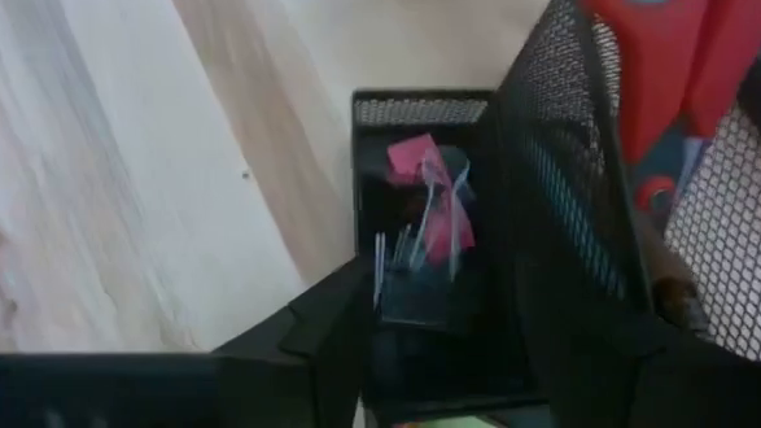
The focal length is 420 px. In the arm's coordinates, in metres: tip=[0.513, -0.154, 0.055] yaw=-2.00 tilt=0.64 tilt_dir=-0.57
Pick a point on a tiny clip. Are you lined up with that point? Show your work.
Tiny clip: at (411, 291)
Going straight down, the gripper lands at: (418, 284)
Offset right in the picture ~ -0.002 m
Offset up in the picture ~ -0.003 m
Picture right, in the arm's axes = (cos(yaw), sin(yaw)) = (cos(-2.00), sin(-2.00)) = (-0.416, -0.909)
Picture up, in the arm's axes = (-sin(yaw), cos(yaw)) = (0.909, -0.416)
Move = offset right * picture right + offset up * picture up = -0.002 * (-0.416, -0.909) + (-0.003) * (0.909, -0.416) = (-0.002, 0.003) m
Target = tip + move = (0.513, -0.154) + (-0.002, 0.003) = (0.511, -0.151) m
Distance to move = sqrt((-0.002)**2 + 0.003**2) = 0.004 m
Lined up (within 0.02 m)? 0.004 < 0.02, so yes
